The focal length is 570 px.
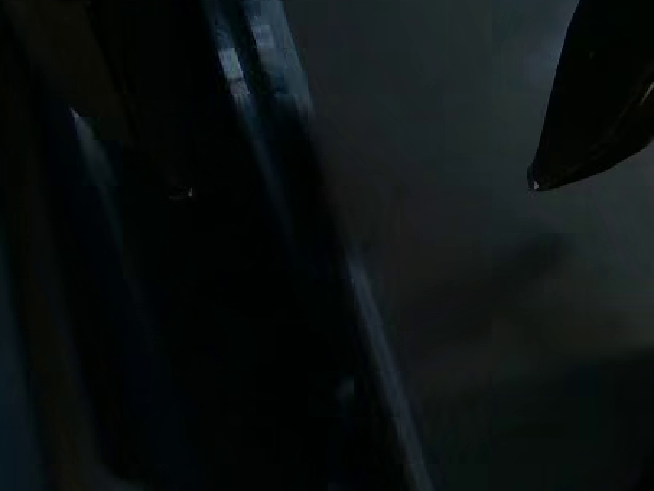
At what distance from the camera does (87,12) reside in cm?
6.5

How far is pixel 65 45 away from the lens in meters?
0.069

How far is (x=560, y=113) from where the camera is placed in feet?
0.316

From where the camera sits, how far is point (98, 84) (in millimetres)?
73

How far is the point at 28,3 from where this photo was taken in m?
0.065

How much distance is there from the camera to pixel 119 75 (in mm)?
73

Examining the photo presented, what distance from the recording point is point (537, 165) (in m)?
0.107

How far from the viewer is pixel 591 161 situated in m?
0.093

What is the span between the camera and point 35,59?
0.072m
